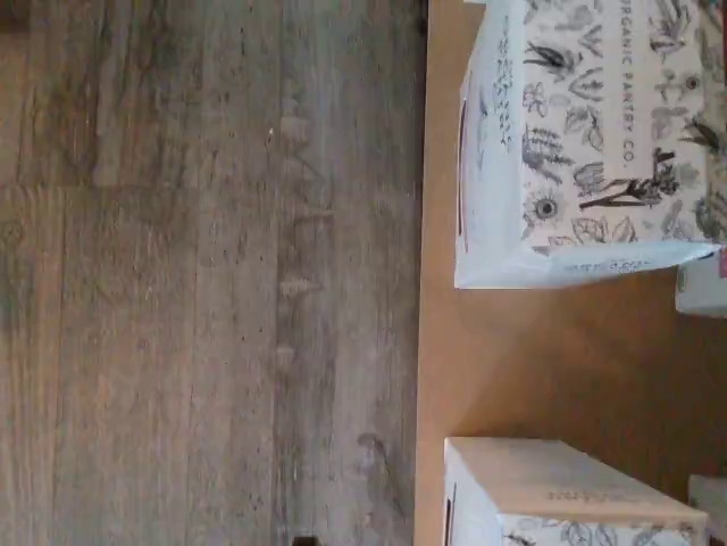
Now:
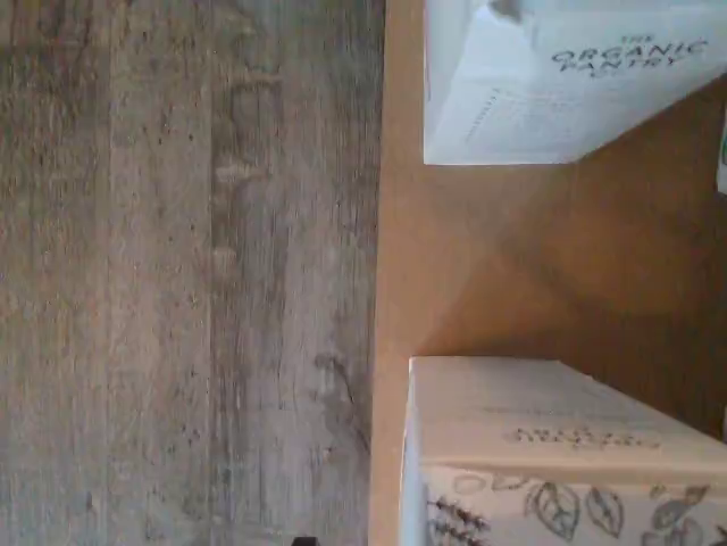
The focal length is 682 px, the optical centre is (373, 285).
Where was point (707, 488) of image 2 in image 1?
[663, 525]
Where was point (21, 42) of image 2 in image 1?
[126, 184]
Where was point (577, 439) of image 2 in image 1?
[587, 497]
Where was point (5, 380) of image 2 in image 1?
[102, 457]
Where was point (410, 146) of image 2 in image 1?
[443, 274]
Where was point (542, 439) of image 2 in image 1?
[566, 498]
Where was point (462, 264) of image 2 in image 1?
[485, 365]
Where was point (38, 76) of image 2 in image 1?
[139, 210]
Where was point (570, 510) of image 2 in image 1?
[586, 537]
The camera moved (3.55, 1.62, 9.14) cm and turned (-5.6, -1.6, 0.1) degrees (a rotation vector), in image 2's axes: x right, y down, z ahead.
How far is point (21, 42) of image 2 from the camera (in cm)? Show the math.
Match in image 1: (126, 184)
Lens distortion: small
Without the rotation = (126, 184) rotated by (5.6, 1.6, -0.1) degrees = (143, 116)
Disparity in x = 143 - 21 = 122 px
Pixels from centre = 143 - 373 = -230 px
Depth = (focal length × move right - pixels from centre × move ahead) / disparity = (682 × 3.55 - (-230) × 9.14) / 122 = (2421.1 - (-2102.2)) / 122 = 4523.3 / 122 = 37.1 cm
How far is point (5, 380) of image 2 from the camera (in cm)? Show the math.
Match in image 1: (102, 457)
Lens distortion: small
Without the rotation = (102, 457) rotated by (5.6, 1.6, -0.1) degrees = (129, 387)
Disparity in x = 129 - 5 = 124 px
Pixels from centre = 129 - 373 = -244 px
Depth = (focal length × move right - pixels from centre × move ahead) / disparity = (682 × 3.55 - (-244) × 9.14) / 124 = (2421.1 - (-2230.16)) / 124 = 4651.26 / 124 = 37.5 cm
